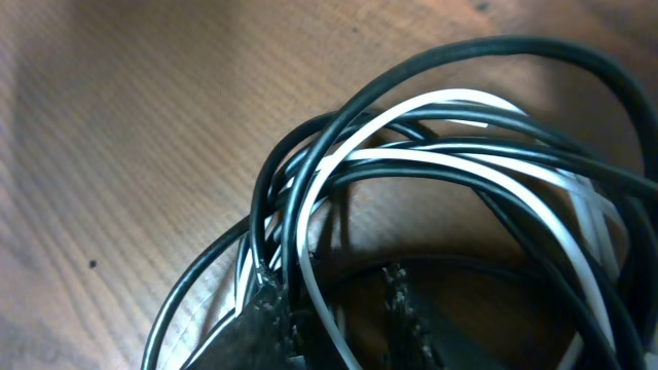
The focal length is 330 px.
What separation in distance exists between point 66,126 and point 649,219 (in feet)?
0.706

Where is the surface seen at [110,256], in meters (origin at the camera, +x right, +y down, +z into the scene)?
(-0.090, 0.030, 0.138)

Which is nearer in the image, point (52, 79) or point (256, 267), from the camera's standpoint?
point (256, 267)

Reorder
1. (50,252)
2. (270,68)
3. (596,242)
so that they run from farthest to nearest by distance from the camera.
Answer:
(50,252) > (270,68) > (596,242)

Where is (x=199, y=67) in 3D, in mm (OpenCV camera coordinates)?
(-51, -48, 136)

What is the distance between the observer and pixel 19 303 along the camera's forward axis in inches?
5.87

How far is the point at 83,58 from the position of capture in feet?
0.509

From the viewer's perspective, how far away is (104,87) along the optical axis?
0.149 m

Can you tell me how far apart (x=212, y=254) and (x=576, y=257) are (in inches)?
4.24

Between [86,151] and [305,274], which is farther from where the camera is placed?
[86,151]

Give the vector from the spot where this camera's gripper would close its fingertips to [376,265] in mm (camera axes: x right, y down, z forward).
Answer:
(16, -9, 11)

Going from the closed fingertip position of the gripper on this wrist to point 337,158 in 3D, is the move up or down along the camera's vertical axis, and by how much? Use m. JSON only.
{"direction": "up", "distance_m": 0.042}

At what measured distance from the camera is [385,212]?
0.356 feet

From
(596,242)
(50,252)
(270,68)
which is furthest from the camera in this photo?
(50,252)

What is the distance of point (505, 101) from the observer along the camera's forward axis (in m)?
0.100

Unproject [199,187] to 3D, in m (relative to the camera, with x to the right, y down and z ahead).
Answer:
(-0.049, 0.002, 0.129)

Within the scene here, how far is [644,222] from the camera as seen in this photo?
80 mm

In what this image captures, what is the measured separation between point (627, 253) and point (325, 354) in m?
0.088

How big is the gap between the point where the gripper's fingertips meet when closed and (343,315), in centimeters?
1.7

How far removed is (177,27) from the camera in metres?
0.141

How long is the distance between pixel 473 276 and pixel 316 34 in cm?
9.9

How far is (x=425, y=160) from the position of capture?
9.4 centimetres

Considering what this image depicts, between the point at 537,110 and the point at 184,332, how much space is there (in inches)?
5.60

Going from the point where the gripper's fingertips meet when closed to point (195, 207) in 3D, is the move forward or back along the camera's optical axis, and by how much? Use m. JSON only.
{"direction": "forward", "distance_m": 0.034}

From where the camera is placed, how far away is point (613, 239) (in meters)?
0.090

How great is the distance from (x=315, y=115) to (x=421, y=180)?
0.142 ft

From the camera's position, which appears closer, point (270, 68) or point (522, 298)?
point (522, 298)
